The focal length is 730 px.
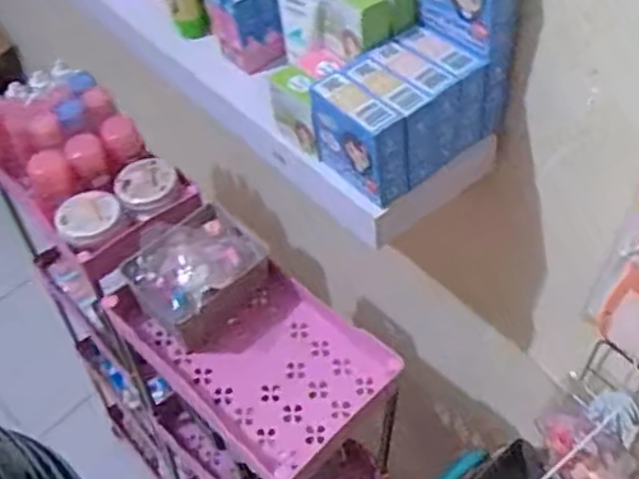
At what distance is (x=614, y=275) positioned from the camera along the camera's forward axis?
54.4 centimetres

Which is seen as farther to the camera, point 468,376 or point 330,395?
point 468,376

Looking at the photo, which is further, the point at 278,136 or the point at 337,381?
the point at 337,381

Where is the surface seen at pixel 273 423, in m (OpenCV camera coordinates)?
(-0.047, 0.190, 0.761)

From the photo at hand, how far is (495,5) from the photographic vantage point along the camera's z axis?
563 mm

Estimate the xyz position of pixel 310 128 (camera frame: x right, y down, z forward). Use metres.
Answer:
(-0.008, -0.095, 0.632)

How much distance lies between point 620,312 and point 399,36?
28.3 centimetres

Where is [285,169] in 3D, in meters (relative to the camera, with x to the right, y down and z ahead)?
(-0.032, -0.065, 0.682)

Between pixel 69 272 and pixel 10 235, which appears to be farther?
pixel 10 235

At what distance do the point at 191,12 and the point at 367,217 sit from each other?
310mm

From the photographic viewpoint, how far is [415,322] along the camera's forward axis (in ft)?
3.434

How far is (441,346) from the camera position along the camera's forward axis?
1023 mm

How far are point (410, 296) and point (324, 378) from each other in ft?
0.979

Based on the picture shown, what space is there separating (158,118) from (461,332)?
133.9 centimetres

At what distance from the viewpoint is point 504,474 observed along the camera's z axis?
0.855 metres

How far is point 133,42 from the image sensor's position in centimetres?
86.5

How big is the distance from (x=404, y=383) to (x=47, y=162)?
1.806 feet

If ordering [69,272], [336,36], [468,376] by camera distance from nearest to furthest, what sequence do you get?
[336,36], [468,376], [69,272]

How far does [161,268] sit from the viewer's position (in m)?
0.810

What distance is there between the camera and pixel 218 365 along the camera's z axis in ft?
2.626

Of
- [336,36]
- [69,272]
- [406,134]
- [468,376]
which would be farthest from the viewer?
[69,272]

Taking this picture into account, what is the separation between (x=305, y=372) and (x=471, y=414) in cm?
30.5

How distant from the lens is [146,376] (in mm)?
1039
